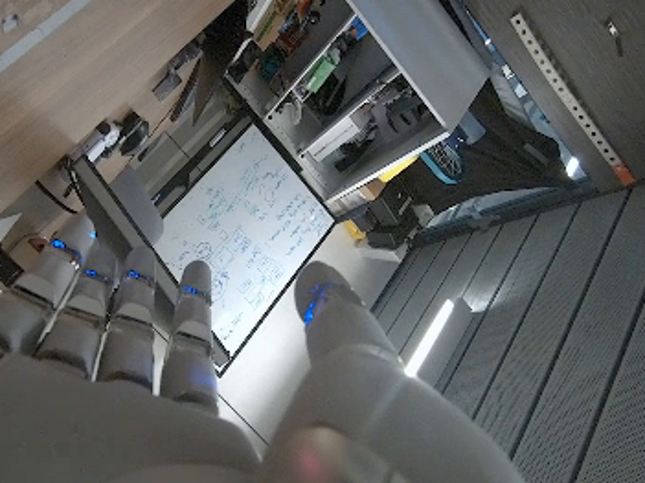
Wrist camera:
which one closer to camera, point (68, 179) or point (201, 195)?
point (68, 179)

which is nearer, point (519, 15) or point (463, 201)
point (519, 15)

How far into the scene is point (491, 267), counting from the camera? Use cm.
244 cm

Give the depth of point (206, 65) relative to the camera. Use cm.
97 cm

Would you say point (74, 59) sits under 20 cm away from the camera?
nope

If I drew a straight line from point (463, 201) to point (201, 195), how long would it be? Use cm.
145 cm

